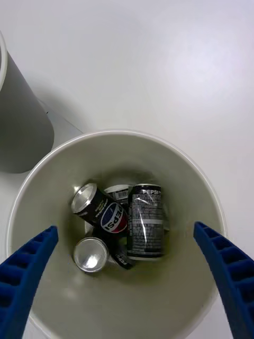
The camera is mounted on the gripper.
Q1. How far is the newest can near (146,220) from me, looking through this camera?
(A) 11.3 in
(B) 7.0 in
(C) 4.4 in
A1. A

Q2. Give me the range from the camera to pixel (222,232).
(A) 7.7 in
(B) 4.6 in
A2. A

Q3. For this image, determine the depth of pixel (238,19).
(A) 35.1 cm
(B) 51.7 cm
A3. B

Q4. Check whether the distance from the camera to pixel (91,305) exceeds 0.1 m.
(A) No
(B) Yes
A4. B

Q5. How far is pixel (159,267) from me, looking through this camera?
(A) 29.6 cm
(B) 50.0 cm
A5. A

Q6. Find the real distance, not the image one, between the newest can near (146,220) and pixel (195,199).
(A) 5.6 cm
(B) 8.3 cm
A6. B

